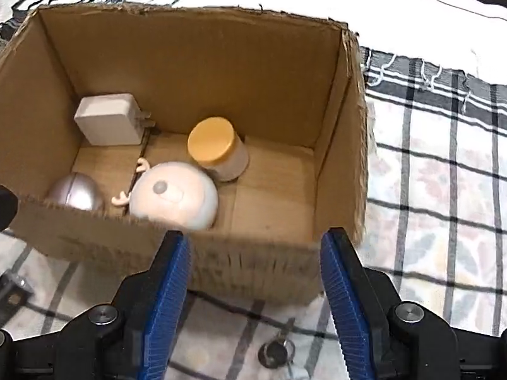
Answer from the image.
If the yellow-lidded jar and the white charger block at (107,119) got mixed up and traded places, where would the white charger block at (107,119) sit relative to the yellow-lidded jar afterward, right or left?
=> Right
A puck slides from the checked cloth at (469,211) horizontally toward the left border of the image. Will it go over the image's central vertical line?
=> Yes
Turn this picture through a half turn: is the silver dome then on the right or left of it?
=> Right
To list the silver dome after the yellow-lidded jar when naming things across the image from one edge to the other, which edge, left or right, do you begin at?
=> Right
